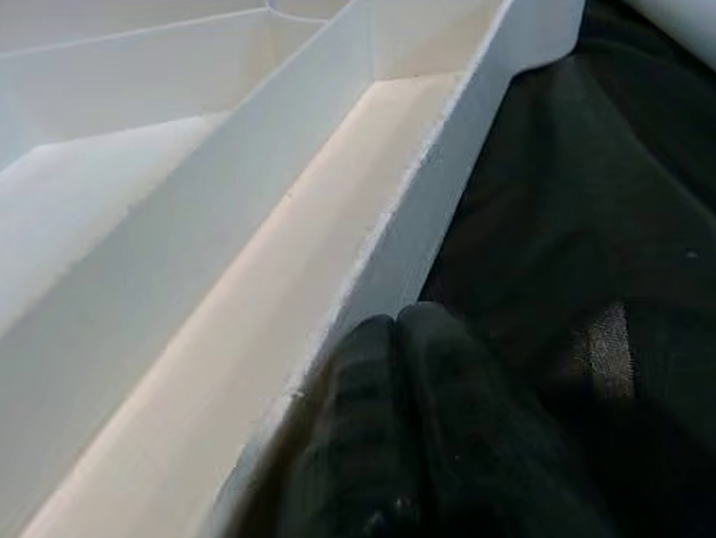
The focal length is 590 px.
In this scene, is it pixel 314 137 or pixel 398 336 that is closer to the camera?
pixel 398 336

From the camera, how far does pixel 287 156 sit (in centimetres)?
17.2

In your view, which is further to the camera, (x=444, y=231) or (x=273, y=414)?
(x=444, y=231)

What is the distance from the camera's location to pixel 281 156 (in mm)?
169

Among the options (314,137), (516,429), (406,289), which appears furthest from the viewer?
(314,137)

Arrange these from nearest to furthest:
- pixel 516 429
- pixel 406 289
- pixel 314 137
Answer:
pixel 516 429
pixel 406 289
pixel 314 137

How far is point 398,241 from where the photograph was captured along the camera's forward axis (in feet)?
0.369

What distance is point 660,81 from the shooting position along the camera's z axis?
0.217m

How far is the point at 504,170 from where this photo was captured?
7.19 inches

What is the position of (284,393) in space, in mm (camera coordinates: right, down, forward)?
(-10, 17, 79)

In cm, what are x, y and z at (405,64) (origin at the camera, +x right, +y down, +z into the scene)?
(1.7, -7.5, 21.4)

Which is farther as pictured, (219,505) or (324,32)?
(324,32)

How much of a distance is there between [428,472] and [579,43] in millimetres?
238

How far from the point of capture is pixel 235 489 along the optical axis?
0.232 feet

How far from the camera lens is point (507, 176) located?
7.07 inches

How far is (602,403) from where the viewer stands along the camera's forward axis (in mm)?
103

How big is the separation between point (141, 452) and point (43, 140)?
159 millimetres

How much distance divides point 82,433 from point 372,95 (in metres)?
0.150

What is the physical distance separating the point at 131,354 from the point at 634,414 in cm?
9.6

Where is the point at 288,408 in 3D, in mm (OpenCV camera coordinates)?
(-9, 19, 78)

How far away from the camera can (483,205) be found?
0.166 metres

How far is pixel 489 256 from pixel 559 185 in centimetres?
4.0
